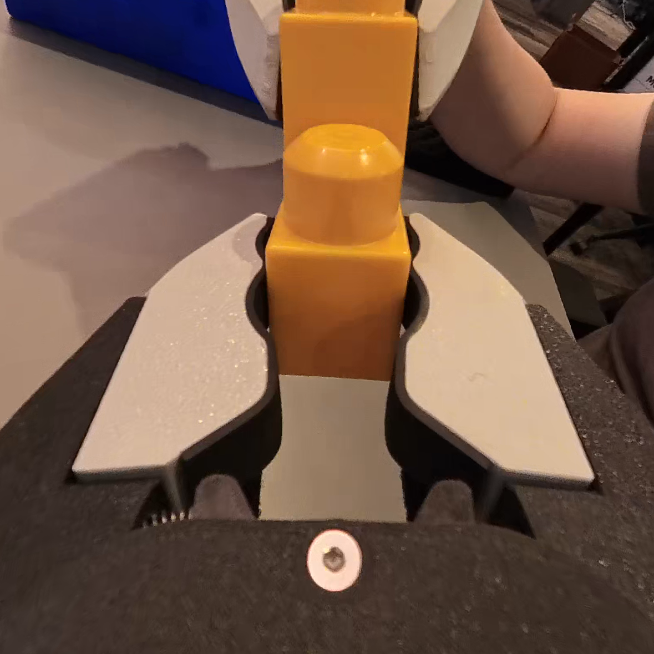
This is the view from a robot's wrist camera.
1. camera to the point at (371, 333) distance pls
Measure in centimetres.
10.8 centimetres
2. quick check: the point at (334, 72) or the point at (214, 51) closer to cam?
The point at (334, 72)
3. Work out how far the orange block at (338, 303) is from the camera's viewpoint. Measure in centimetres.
10.3 centimetres
